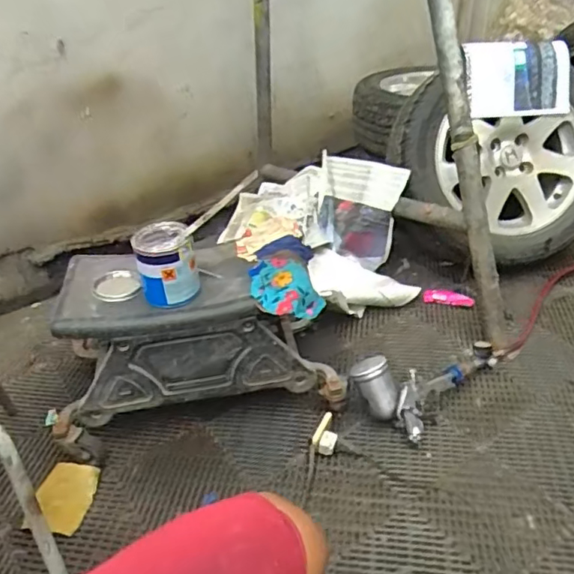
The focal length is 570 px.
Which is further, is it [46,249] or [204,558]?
[46,249]

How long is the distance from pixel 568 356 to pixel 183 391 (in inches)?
33.99

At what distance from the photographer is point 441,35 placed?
1120 millimetres

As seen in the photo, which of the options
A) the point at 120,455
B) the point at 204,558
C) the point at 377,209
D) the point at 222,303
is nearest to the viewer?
the point at 204,558

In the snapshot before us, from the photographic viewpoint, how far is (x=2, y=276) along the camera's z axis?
5.684 ft

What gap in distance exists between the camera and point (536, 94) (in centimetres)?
141.9

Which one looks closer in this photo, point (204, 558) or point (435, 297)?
point (204, 558)

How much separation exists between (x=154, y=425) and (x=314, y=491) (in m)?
0.371

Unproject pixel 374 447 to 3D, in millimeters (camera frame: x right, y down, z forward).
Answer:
(172, 317, 1117)

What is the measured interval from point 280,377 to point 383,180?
61.8 centimetres

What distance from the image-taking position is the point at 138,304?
1.014m

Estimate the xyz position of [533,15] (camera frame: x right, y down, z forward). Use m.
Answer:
(0.832, -0.918, 1.915)

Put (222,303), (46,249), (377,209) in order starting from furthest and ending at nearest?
1. (46,249)
2. (377,209)
3. (222,303)

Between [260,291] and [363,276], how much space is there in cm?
53.1

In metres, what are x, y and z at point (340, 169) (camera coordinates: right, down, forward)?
(0.148, -0.324, 1.565)

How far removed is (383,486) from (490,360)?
381 mm

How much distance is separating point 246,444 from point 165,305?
348mm

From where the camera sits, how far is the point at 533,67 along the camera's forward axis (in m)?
1.391

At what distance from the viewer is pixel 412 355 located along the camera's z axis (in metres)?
1.332

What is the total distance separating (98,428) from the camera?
3.782ft

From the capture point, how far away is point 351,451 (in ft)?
3.647

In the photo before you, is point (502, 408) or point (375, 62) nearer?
point (502, 408)

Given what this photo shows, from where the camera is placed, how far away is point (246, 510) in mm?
570
